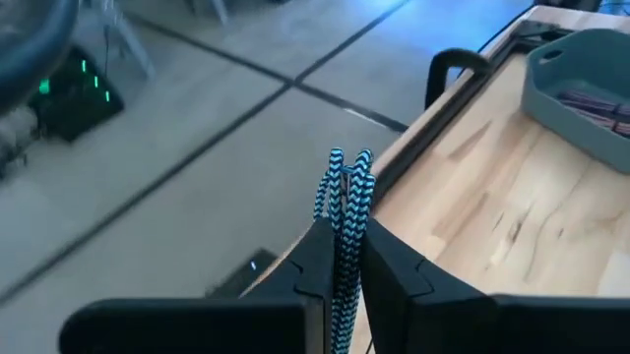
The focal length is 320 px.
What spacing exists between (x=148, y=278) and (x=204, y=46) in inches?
84.84

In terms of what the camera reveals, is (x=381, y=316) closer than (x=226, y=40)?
Yes

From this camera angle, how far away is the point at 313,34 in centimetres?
256.8

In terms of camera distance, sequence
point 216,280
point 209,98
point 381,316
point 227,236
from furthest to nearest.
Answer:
point 209,98 > point 227,236 > point 216,280 > point 381,316

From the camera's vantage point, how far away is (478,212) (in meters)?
0.377

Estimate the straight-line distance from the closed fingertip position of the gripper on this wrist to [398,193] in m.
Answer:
0.321

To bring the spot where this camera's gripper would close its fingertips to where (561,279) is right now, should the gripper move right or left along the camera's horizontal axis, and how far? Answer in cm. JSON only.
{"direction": "right", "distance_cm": 23.3}

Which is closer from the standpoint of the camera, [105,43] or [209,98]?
[209,98]

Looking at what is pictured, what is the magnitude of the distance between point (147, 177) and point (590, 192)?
191.4cm

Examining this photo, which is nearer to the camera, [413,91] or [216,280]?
[216,280]

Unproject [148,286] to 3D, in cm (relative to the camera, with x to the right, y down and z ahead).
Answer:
(-71.5, 45.2, 134.0)

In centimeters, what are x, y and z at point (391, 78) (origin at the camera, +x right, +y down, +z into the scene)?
(46.6, -64.0, 200.0)

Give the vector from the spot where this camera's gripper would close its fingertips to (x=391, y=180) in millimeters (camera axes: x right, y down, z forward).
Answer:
(88, -18, 312)

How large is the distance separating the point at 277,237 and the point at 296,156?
1.596ft

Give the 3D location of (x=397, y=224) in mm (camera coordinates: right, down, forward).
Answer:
(97, 54, 386)

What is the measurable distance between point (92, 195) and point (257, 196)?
0.991 meters

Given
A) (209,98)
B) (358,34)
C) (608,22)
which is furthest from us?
(358,34)

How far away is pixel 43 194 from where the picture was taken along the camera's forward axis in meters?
1.839

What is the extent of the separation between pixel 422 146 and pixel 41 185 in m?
2.310

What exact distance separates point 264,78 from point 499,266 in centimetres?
218.0

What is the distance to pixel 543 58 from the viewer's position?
452 mm

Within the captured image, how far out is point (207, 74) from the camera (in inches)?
96.06

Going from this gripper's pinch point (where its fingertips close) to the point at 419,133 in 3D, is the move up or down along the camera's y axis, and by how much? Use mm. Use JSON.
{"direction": "up", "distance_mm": 86}

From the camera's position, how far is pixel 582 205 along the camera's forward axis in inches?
14.15

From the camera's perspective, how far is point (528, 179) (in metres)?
0.394

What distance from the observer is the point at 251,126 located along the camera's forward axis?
6.322 ft

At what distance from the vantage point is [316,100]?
1.984 metres
